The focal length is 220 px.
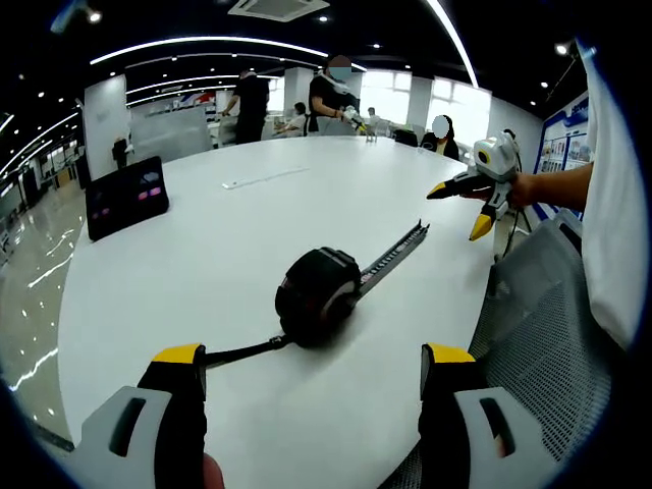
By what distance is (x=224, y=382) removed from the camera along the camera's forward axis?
0.16 meters

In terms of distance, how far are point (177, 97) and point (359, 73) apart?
552.0 cm

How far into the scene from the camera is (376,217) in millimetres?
436

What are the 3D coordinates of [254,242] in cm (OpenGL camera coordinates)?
(-10.5, 0.8, -33.4)

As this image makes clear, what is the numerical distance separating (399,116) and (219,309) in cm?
626.3

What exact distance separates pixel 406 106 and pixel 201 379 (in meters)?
6.32

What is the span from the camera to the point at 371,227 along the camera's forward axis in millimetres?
399

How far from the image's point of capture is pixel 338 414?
0.482ft

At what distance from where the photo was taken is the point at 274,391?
160 mm

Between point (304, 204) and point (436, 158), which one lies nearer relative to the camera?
point (304, 204)

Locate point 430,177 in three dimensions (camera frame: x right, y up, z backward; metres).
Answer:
(0.456, 0.291, -0.779)

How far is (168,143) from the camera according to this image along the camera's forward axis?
80.9cm

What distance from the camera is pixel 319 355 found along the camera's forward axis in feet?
0.64

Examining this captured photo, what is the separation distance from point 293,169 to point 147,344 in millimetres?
618

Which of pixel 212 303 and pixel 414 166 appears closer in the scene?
pixel 212 303

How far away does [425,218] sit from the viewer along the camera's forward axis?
1.509 feet

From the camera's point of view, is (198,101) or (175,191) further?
(198,101)
